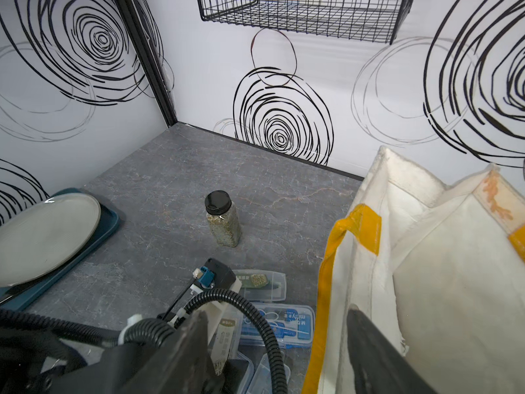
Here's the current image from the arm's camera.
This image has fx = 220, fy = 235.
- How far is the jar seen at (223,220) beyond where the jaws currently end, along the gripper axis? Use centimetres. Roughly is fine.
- About 25 centimetres along the axis.
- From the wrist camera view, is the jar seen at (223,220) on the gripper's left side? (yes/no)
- Yes
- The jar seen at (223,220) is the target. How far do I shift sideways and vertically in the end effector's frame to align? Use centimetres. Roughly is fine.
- To center the jar seen at (223,220) on the tool axis, the gripper moves 9 centimetres to the left and 11 centimetres down.
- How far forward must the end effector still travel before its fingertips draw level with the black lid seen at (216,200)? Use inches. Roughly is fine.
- 10 inches or so.
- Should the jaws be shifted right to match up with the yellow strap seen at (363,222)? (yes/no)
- Yes
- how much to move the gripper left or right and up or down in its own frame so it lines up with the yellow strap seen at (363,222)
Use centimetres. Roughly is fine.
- Go 8 centimetres to the right and 2 centimetres down.
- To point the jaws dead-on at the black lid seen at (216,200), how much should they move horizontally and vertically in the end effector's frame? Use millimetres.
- The sideways and vertical offset from the gripper's axis to the black lid seen at (216,200) is 102 millimetres to the left and 80 millimetres down.
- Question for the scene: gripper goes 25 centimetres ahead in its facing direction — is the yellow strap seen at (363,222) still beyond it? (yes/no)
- No
